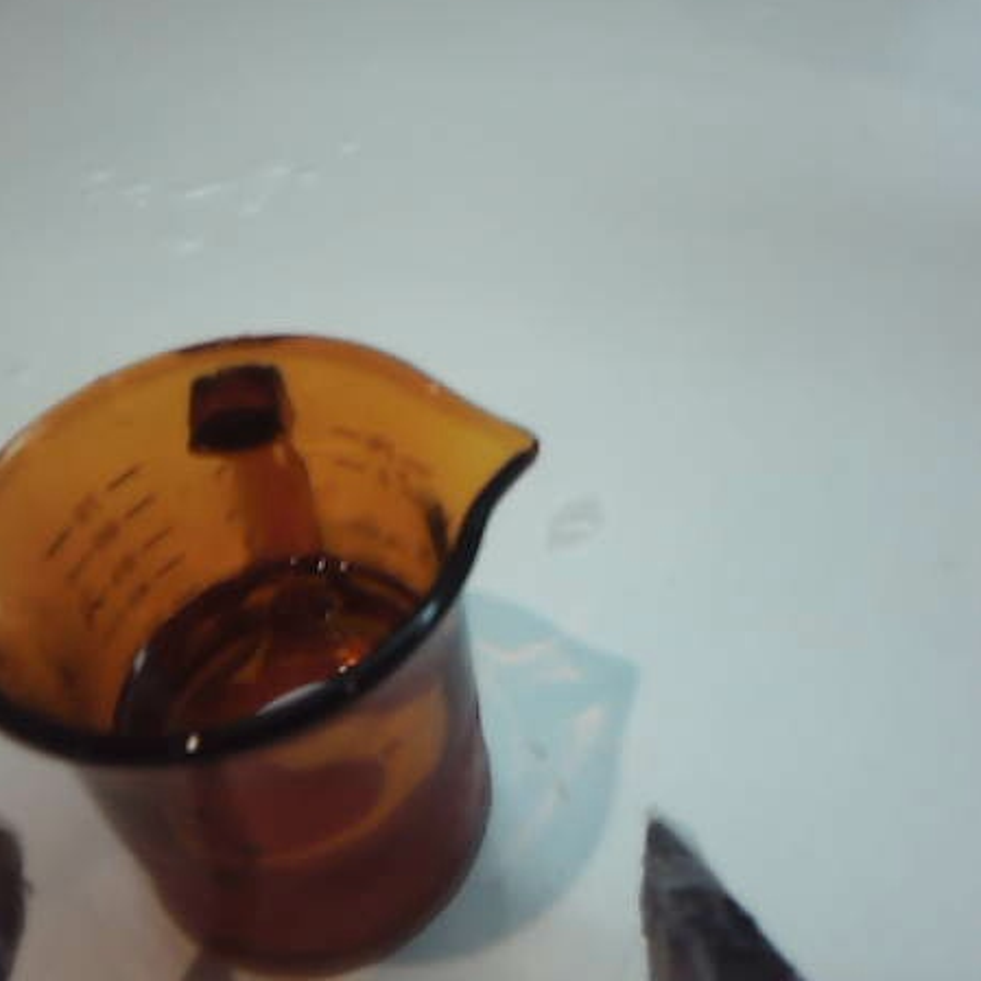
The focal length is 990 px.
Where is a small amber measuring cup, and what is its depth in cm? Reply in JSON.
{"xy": [304, 826], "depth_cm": 10.9}
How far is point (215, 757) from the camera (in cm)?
8.9
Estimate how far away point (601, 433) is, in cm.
19.6
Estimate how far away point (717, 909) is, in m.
0.09
